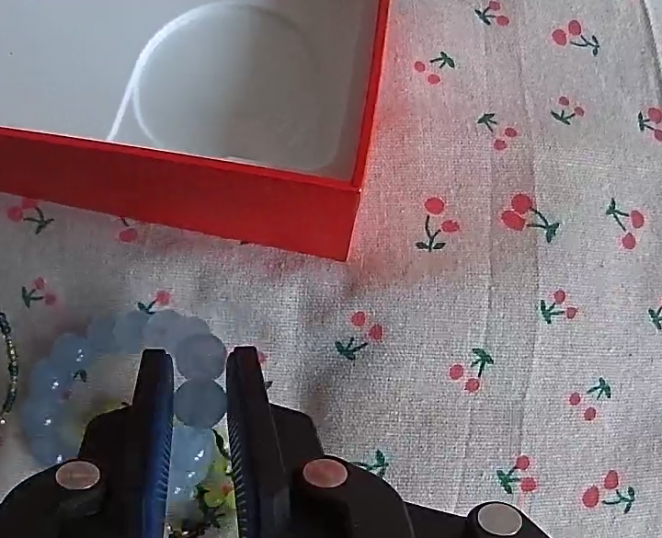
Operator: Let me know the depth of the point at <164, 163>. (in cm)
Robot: 11.3 cm
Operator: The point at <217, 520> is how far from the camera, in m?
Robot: 0.143 m
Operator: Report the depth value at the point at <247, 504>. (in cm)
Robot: 7.5 cm
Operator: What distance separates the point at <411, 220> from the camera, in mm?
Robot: 166 mm
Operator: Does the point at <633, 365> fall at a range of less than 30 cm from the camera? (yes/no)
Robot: yes
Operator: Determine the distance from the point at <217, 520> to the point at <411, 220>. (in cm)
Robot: 10.1 cm
